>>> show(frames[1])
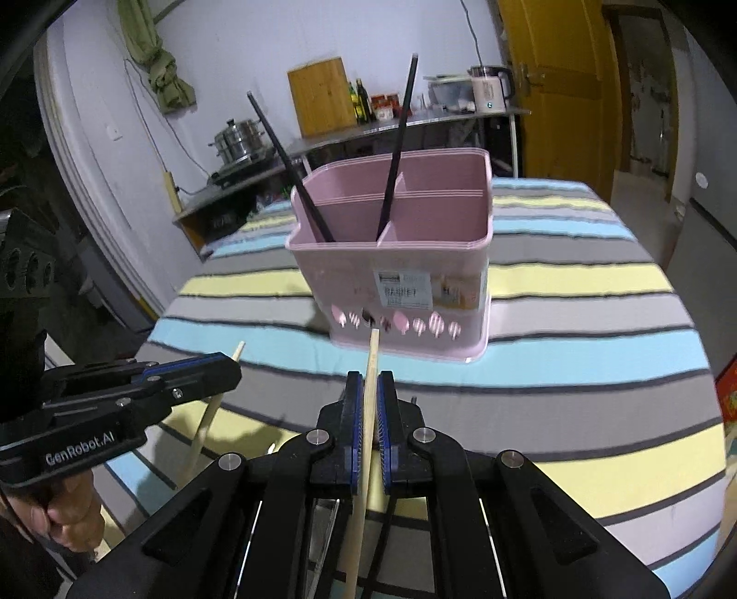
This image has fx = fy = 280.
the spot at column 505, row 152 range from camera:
121.7 centimeters
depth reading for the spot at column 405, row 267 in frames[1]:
17.2 centimeters
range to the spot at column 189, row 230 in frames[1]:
124.1 centimeters
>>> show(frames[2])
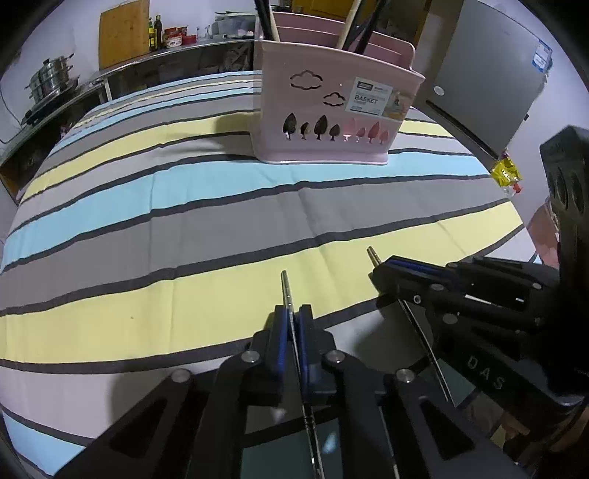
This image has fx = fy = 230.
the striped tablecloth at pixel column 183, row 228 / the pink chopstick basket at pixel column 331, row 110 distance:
14.6 centimeters
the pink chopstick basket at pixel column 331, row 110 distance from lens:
15.7 centimeters
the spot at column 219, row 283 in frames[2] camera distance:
12.7 centimeters
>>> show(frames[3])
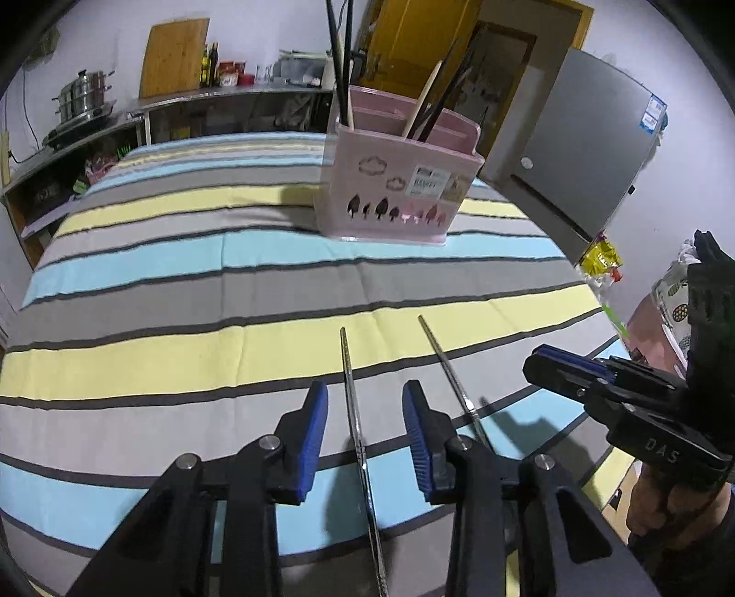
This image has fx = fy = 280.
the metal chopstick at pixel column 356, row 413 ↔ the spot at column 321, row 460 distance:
3.6 centimeters
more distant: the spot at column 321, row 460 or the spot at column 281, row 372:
the spot at column 281, row 372
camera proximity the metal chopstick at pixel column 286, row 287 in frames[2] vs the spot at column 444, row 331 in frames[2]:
the spot at column 444, row 331 in frames[2]
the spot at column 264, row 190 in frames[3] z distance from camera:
29.4 centimeters
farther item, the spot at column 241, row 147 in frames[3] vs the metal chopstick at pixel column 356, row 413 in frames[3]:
the spot at column 241, row 147 in frames[3]
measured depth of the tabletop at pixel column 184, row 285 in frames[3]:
18.8 centimeters
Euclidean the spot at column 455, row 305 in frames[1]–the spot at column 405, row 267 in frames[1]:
4.4 centimeters
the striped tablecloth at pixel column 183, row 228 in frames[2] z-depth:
14.1 centimeters
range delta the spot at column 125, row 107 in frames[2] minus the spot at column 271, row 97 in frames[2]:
11.0 centimeters
